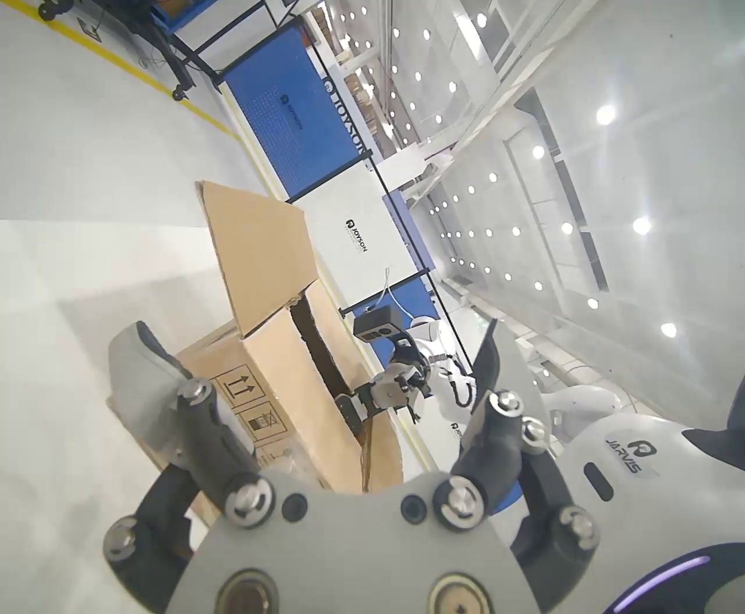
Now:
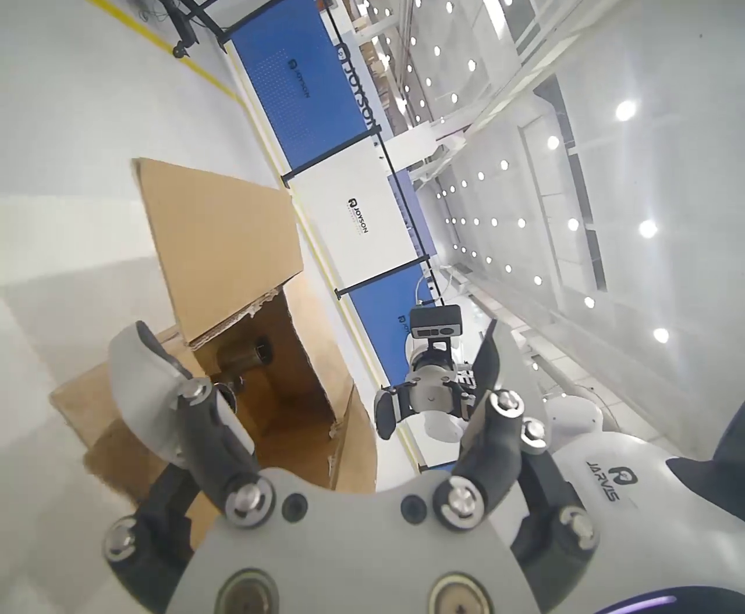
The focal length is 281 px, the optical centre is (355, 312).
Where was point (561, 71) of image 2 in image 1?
[540, 84]
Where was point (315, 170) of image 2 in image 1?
[312, 196]
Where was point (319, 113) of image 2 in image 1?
[313, 143]
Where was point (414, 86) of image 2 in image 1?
[399, 111]
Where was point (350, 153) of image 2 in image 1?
[345, 177]
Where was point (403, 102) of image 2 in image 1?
[389, 127]
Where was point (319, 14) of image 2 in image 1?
[305, 51]
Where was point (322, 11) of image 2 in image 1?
[308, 48]
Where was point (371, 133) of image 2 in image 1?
[363, 157]
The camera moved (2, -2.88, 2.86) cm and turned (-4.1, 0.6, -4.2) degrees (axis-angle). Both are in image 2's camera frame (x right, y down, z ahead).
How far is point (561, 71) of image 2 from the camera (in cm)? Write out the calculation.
Same point in image 1: (540, 84)
Lens distortion: too large to triangulate
Depth: about 406.4 cm
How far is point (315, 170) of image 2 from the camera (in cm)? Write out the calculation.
Same point in image 1: (312, 196)
Lens distortion: small
With the camera's turn undone = (312, 196) rotated by (4.1, -0.6, 4.2) degrees = (317, 168)
Disparity in x = 317 - 315 = 2 px, too small to triangulate
Depth: about 289.5 cm
